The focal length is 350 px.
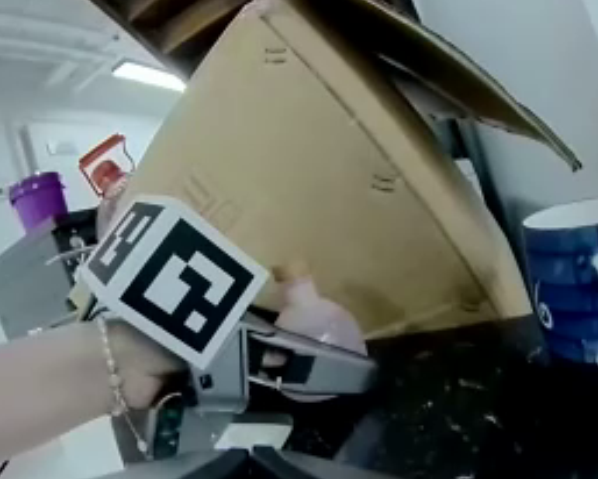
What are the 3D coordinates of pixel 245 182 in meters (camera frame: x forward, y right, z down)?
(0.305, -0.046, -0.051)

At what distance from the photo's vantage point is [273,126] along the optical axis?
27.7cm

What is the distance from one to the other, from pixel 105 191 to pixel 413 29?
63.8 centimetres

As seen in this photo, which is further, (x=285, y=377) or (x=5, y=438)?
(x=285, y=377)

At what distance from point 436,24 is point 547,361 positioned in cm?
180.2

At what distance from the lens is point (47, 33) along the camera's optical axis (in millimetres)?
1956

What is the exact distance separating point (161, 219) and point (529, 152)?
3.341 feet

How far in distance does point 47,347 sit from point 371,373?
8.08 inches

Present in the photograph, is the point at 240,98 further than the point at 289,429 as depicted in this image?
Yes

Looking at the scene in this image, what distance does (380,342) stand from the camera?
0.319 meters

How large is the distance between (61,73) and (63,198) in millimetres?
2299

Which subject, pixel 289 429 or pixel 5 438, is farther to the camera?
pixel 289 429

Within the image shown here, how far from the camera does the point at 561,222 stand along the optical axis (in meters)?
0.196

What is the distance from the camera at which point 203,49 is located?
2044mm

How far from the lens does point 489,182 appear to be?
61.35 inches

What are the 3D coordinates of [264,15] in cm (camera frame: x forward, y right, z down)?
(24.0, -2.2, -16.7)

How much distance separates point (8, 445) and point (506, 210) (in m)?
1.602

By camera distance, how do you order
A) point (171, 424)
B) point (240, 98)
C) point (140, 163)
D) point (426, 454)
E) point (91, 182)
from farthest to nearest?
point (91, 182) → point (140, 163) → point (240, 98) → point (171, 424) → point (426, 454)

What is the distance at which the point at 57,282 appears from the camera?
67.9 centimetres

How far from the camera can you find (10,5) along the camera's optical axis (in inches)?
64.49

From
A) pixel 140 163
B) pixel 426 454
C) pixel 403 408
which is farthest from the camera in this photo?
pixel 140 163

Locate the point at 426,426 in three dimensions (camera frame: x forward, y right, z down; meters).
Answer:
(0.188, 0.079, 0.109)

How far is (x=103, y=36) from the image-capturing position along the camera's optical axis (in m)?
2.315
